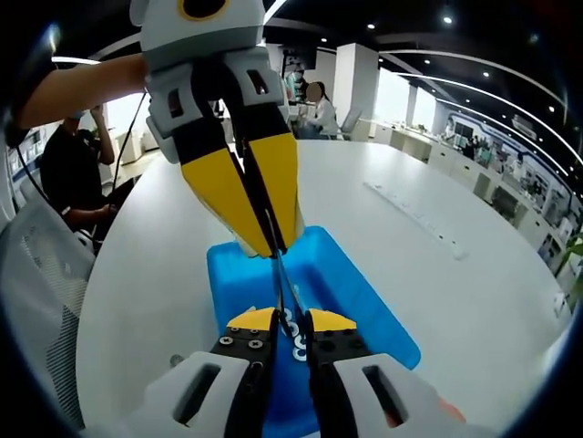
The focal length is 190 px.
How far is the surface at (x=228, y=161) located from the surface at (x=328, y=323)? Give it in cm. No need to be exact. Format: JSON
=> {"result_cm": 9}
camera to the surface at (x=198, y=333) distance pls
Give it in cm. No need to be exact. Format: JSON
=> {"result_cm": 14}
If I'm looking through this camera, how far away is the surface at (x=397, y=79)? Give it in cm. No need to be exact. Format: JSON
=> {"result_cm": 345}
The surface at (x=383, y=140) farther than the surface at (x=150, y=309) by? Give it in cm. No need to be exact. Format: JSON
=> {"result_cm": 251}
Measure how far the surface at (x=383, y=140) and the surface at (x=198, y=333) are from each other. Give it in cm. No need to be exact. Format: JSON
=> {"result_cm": 329}
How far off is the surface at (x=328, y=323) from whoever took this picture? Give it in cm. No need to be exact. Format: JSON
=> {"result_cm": 9}
